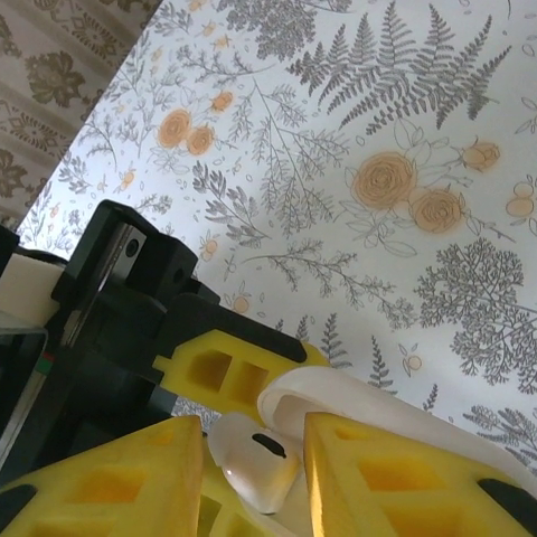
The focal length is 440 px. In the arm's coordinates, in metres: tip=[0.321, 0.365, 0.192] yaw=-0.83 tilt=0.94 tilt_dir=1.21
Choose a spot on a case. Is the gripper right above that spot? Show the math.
Case: pixel (379, 403)
Going straight down, the gripper lands at: (273, 434)
Gap right in the picture ≈ 0.027 m
Gap up in the picture ≈ 0.005 m
Picture right, in the arm's axes = (cos(yaw), sin(yaw)) = (cos(-0.83), sin(-0.83)) = (0.675, -0.738)
Picture up, in the arm's axes = (-sin(yaw), cos(yaw)) = (0.738, 0.675)
Move = gap right * picture right + gap up * picture up = 0.027 * (0.675, -0.738) + 0.005 * (0.738, 0.675) = (0.022, -0.017) m
Goal = tip + move = (0.321, 0.365) + (0.022, -0.017) = (0.343, 0.348) m
Distance to move = sqrt(0.022^2 + (-0.017)^2) = 0.028 m
Lined up (within 0.02 m)? 0.028 >= 0.02, so no
